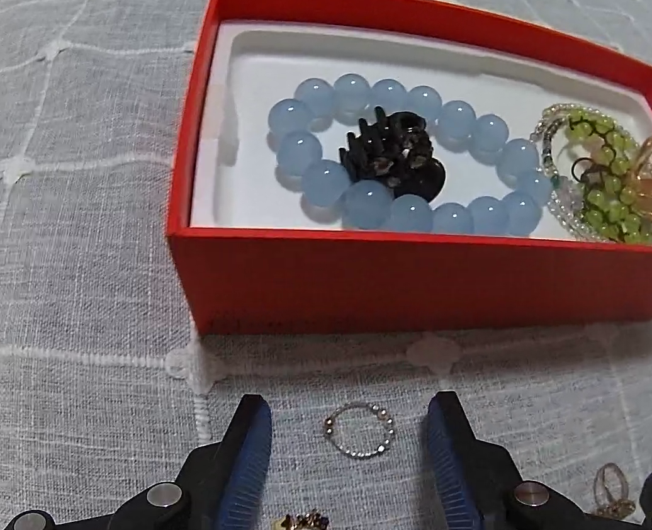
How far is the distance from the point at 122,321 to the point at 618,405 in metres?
0.168

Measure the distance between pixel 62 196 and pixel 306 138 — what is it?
0.300 ft

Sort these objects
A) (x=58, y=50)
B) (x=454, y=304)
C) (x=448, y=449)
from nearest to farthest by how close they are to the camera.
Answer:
(x=448, y=449), (x=454, y=304), (x=58, y=50)

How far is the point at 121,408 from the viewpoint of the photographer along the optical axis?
0.375ft

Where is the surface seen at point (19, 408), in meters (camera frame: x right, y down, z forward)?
(-0.089, 0.040, 0.107)

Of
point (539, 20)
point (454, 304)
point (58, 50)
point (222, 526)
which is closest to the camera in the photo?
point (222, 526)

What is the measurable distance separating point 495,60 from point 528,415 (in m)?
0.122

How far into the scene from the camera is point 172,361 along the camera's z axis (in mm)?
123

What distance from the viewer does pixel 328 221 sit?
0.110 metres

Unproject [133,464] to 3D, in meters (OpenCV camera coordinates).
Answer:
(-0.052, 0.053, 0.108)

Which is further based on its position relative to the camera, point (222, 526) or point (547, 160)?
point (547, 160)

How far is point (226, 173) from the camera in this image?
113 millimetres

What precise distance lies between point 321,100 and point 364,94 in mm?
13

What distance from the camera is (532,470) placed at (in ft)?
0.401

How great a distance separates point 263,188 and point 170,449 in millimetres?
73

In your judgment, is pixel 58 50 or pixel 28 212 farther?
pixel 58 50

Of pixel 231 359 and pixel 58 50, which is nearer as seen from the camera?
pixel 231 359

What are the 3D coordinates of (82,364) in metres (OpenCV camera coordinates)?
(-0.070, 0.028, 0.117)

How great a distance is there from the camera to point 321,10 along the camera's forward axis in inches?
5.21

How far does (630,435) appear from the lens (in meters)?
0.131

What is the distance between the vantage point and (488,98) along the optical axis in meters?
0.142

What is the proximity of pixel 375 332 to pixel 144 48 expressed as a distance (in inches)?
6.39

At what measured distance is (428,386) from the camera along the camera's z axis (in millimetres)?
132
